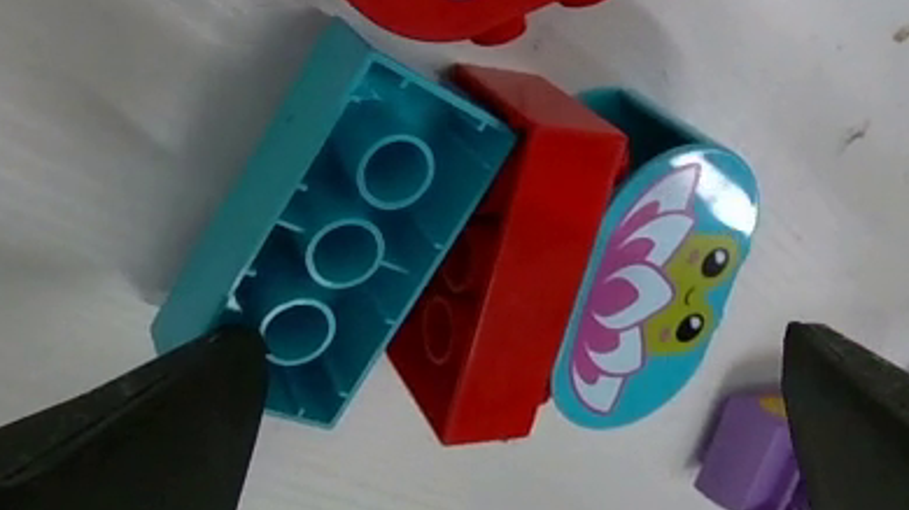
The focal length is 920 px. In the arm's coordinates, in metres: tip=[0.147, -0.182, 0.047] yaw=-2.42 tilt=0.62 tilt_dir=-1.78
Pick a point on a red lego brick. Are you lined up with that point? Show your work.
Red lego brick: pixel (476, 348)
Going straight down, the gripper lands at: (490, 313)
Gap right in the picture ≈ -0.003 m
Gap up in the picture ≈ -0.007 m
Picture right, in the arm's axes = (cos(yaw), sin(yaw)) = (cos(-2.42), sin(-2.42)) = (-0.751, -0.661)
Picture up, in the arm's axes = (-sin(yaw), cos(yaw)) = (0.661, -0.751)
Move = gap right × picture right + gap up × picture up = -0.003 × (-0.751, -0.661) + (-0.007) × (0.661, -0.751) = (-0.002, 0.007) m
Goal = tip + move = (0.147, -0.182) + (-0.002, 0.007) = (0.145, -0.175) m
Length of the move = √((-0.002)² + 0.007²) = 0.007 m
Lined up (within 0.02 m)? 0.007 < 0.02, so yes
